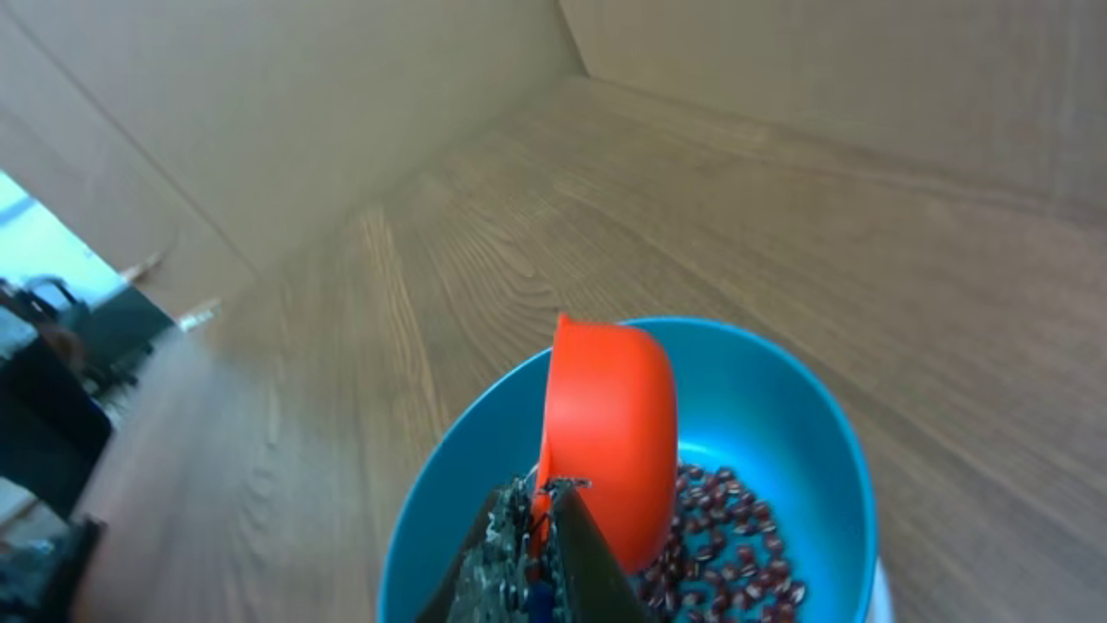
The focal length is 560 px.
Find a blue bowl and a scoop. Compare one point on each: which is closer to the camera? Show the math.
Blue bowl: pixel (763, 421), depth ~ 21.9 cm
Scoop: pixel (609, 424), depth ~ 11.9 cm
Comparison: 11.9 < 21.9
Closer to the camera: scoop
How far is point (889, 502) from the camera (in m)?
0.24
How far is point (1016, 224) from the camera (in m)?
0.31
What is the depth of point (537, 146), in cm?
74.6
